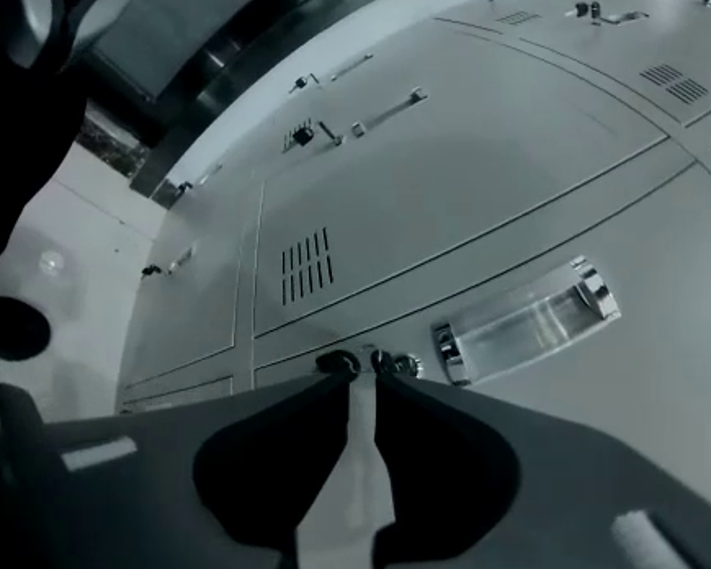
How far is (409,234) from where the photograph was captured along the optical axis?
0.191m

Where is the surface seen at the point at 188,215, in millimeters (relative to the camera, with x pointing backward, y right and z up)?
(-522, -405, 161)

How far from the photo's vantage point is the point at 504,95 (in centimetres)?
19.3

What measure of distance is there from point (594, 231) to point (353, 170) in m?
0.233

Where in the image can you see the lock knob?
(394, 367)

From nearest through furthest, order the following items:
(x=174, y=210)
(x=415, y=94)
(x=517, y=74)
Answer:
(x=517, y=74)
(x=415, y=94)
(x=174, y=210)

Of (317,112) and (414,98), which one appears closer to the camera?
(414,98)

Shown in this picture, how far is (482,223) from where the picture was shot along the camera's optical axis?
0.534 feet

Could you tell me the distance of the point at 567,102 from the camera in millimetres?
152

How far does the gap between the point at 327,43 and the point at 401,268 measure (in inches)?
24.32

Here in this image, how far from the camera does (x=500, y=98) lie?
0.194 meters

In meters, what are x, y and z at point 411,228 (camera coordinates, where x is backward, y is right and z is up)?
(-0.193, 0.045, 0.046)

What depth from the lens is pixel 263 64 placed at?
447 mm

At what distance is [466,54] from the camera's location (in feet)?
0.826

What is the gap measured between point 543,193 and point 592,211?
0.123ft

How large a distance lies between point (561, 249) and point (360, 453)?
189 mm

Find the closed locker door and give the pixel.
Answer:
[661, 404]

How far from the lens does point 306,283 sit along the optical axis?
0.227 metres

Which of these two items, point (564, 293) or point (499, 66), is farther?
point (499, 66)
